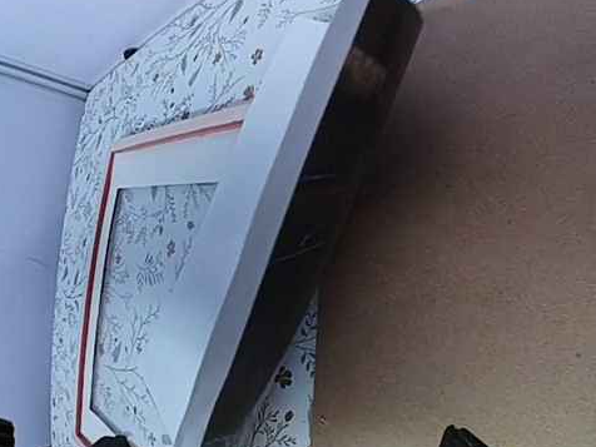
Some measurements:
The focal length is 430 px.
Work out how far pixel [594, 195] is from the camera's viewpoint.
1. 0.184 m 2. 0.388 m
1
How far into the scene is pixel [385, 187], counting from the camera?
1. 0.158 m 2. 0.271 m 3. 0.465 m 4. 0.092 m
2
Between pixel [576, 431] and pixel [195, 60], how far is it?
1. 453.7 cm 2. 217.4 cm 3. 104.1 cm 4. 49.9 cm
4
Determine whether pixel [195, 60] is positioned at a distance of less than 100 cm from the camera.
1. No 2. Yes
2
